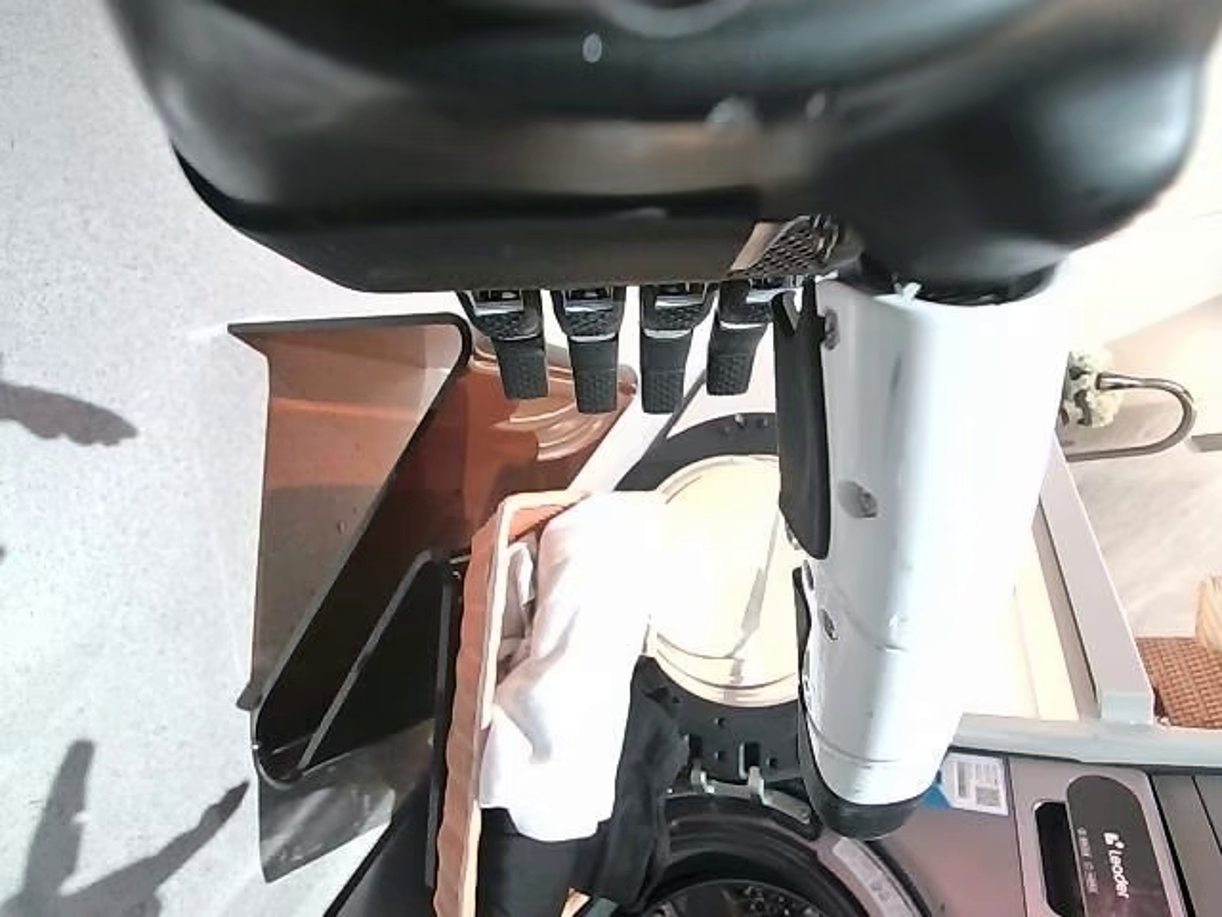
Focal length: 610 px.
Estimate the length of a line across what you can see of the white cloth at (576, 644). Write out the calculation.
Real size ≈ 25.5 cm
Opposite edges: (534, 837), (610, 495)
Size in pixels = √((610 − 534)² + (837 − 495)²) = 350 px
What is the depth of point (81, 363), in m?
0.51
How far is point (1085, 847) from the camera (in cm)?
46.4
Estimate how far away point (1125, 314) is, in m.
1.43
